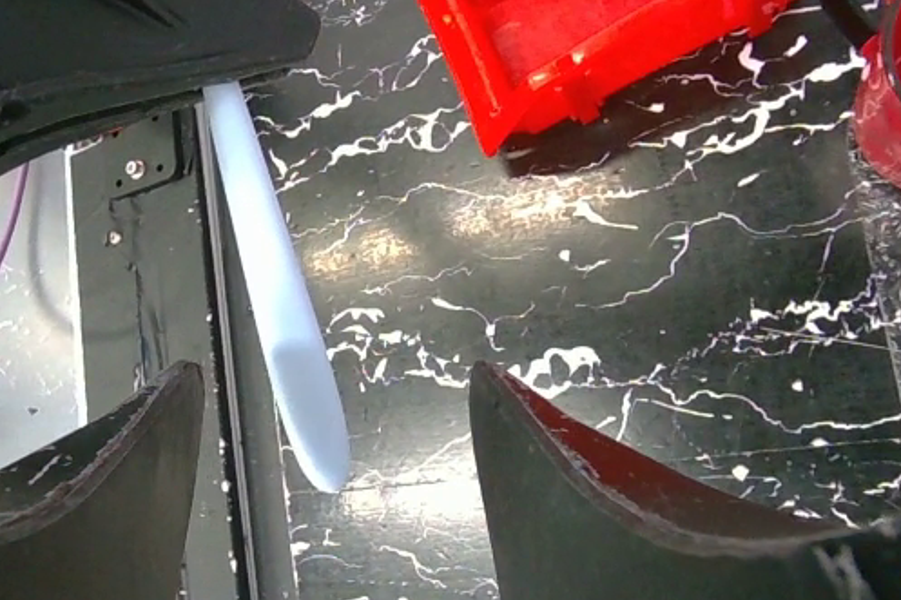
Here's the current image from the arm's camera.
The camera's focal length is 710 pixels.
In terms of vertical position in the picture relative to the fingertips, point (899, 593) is further down.
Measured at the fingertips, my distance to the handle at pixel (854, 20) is 12.0 in.
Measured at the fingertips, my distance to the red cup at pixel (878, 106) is 10.3 in.
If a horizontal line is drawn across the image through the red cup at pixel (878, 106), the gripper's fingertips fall below it.
